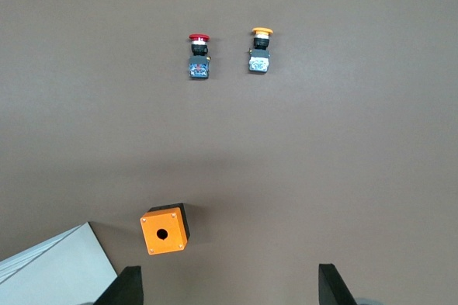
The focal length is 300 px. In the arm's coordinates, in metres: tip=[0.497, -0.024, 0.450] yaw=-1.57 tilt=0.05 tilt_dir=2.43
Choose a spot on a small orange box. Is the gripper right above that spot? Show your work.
Small orange box: at (164, 225)
Where the gripper would land: (250, 155)
Gap right in the image ~ -0.164 m
Gap up in the image ~ -0.126 m
Image right, in the arm's axes = (cos(yaw), sin(yaw)) = (cos(-1.57), sin(-1.57)) = (0.001, -1.000)
Image up, in the arm's axes = (-sin(yaw), cos(yaw)) = (1.000, 0.001)
Move = gap right * image right + gap up * image up = -0.164 * (0.001, -1.000) + (-0.126) * (1.000, 0.001) = (-0.126, 0.164) m
Target = tip + move = (0.497, -0.024) + (-0.126, 0.164) = (0.371, 0.140) m
Distance to move = sqrt((-0.126)**2 + 0.164**2) = 0.207 m
Lined up (within 0.02 m)? 0.207 >= 0.02, so no
